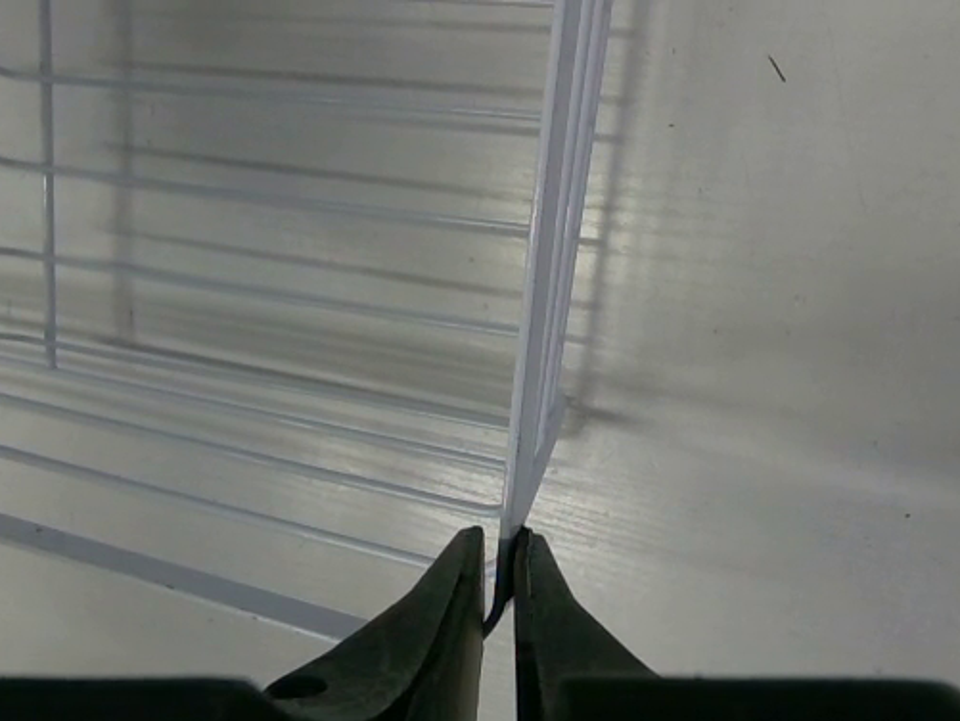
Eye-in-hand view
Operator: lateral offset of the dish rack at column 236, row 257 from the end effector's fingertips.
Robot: Left: 10.2 centimetres
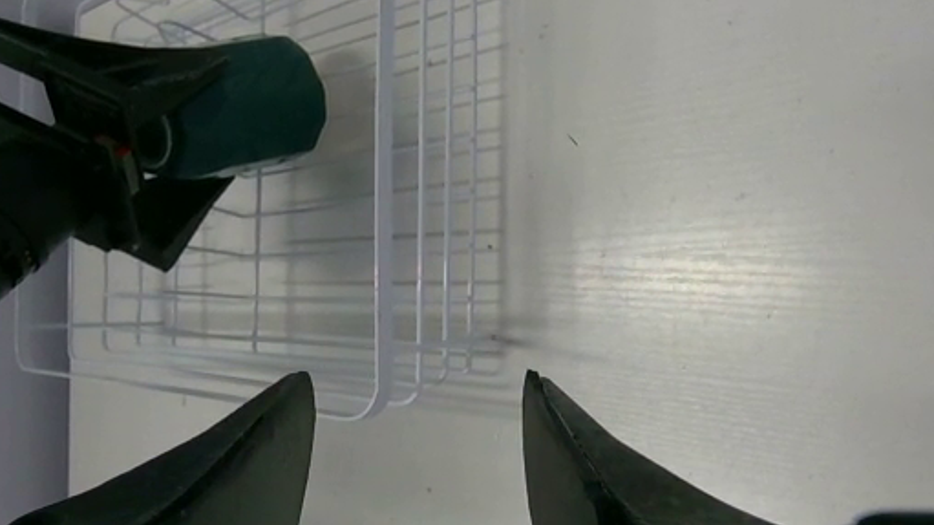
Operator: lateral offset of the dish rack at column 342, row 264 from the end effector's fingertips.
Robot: Left: 6.6 centimetres
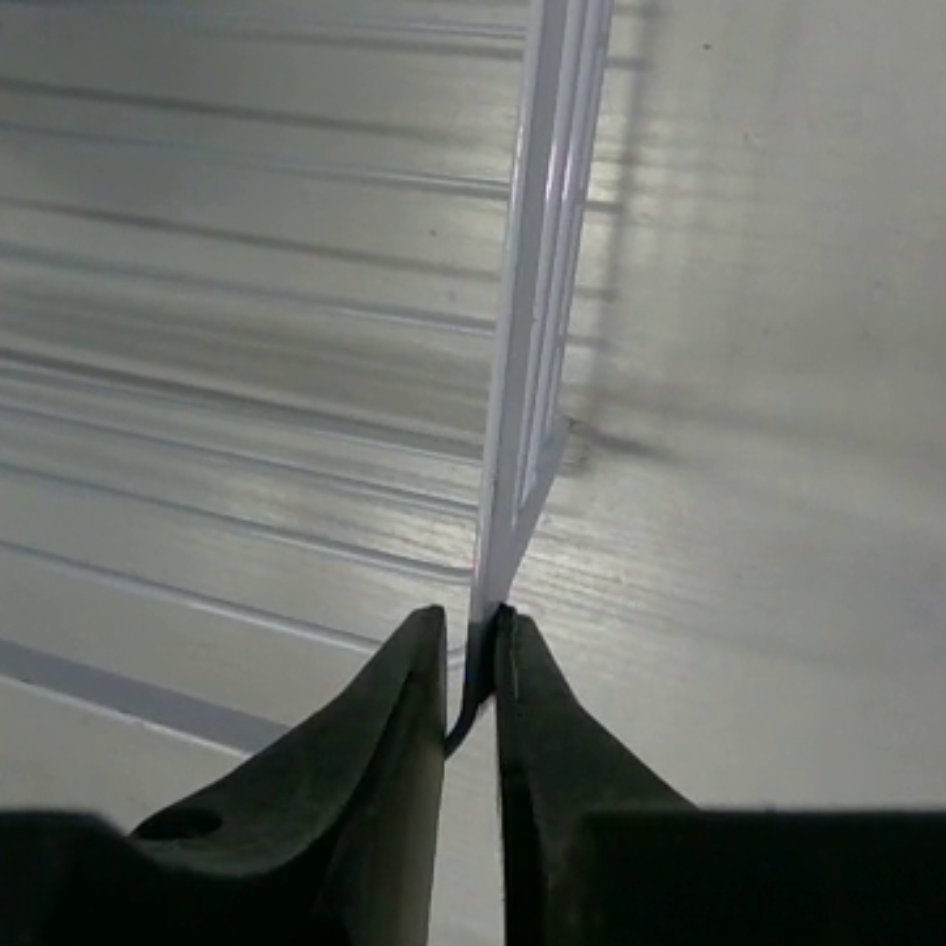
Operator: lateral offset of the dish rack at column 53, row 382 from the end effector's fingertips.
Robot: Left: 12.6 centimetres
